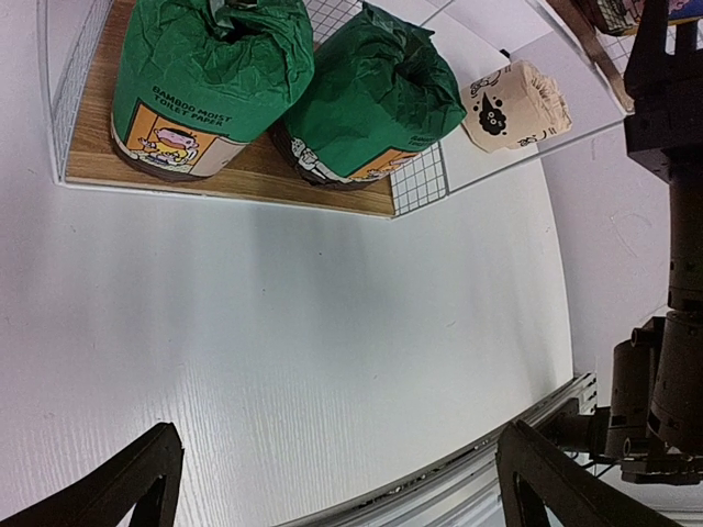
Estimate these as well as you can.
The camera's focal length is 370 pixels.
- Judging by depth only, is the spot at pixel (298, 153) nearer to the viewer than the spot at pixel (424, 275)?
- Yes.
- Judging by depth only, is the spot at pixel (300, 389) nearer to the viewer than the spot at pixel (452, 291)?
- Yes.
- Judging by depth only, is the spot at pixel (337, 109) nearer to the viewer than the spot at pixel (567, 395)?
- Yes.
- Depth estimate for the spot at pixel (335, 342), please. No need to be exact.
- The spot at pixel (335, 342) sits about 310 mm away.
